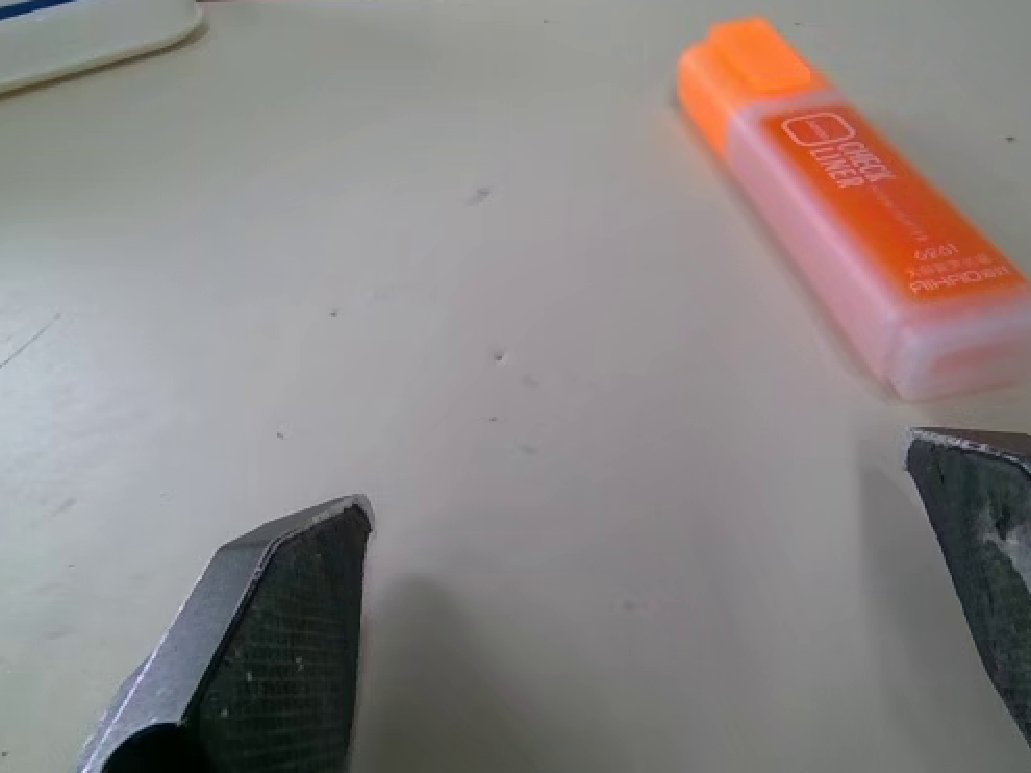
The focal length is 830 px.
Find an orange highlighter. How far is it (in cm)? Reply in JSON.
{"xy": [940, 315], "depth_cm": 11.4}
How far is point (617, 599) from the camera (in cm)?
10.5
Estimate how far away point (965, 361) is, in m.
0.116
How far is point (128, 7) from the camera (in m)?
0.213
